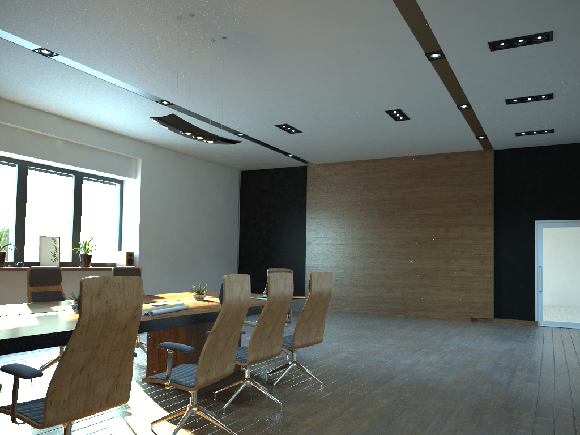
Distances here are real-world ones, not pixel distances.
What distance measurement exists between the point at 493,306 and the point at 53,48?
9235 millimetres

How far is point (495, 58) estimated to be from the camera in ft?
19.8

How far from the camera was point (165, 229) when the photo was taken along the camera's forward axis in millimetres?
11210

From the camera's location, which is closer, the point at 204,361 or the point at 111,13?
the point at 204,361

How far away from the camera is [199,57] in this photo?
618 cm

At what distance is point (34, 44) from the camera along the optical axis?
5.90 meters

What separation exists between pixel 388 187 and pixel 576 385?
23.6 ft

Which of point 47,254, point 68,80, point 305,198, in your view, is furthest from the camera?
point 305,198

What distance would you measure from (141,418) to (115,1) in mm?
3867

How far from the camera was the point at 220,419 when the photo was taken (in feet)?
12.6

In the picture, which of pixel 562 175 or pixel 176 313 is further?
pixel 562 175

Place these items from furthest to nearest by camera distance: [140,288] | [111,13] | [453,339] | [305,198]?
[305,198]
[453,339]
[111,13]
[140,288]

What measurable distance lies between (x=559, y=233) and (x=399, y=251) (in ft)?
10.7

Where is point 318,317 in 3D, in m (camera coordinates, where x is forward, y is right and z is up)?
(5.03, 0.29, -0.77)

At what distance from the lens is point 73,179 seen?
970cm

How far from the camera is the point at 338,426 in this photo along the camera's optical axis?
3.73m

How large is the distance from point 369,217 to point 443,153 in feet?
7.27

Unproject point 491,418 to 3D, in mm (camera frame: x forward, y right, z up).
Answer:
(3974, 1595, -1411)

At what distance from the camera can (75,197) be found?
9704mm

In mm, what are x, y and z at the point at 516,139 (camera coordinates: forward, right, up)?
(9864, 4459, 1998)

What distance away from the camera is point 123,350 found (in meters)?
2.75

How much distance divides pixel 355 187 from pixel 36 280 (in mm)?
8290

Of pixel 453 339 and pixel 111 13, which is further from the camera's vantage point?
pixel 453 339
